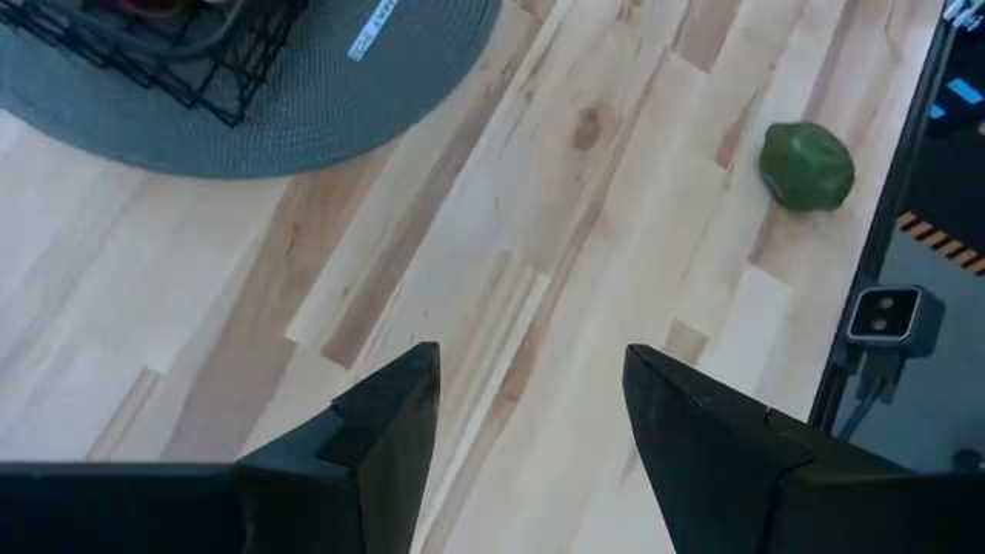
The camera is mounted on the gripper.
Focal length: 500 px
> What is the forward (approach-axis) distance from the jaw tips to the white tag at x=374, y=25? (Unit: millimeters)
The white tag at x=374, y=25 is 267 millimeters ahead.
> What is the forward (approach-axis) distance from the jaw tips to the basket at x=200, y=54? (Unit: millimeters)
The basket at x=200, y=54 is 104 millimeters ahead.
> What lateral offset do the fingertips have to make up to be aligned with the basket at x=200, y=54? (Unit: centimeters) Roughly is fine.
Something like 12 centimeters to the left.
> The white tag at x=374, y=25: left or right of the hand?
Looks like left.
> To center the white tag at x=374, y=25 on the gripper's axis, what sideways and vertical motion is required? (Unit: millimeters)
Move 91 millimeters to the left and 103 millimeters up.
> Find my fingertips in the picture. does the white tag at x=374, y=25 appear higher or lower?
The white tag at x=374, y=25 is higher in the picture.
